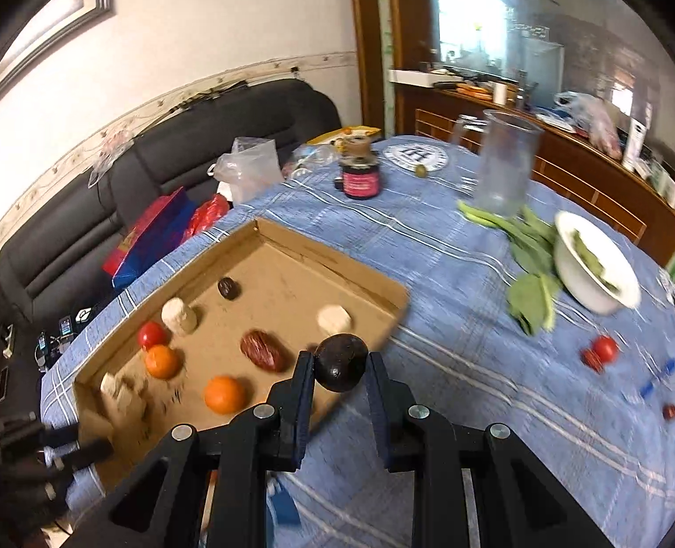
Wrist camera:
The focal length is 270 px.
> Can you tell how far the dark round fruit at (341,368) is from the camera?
11.2 centimeters
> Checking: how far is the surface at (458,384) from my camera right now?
19.1 centimeters
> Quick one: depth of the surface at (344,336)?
12.7 centimeters
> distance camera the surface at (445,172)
43.3 centimeters
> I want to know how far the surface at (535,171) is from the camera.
64.7 centimeters
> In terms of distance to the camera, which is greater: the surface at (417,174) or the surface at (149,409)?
the surface at (417,174)
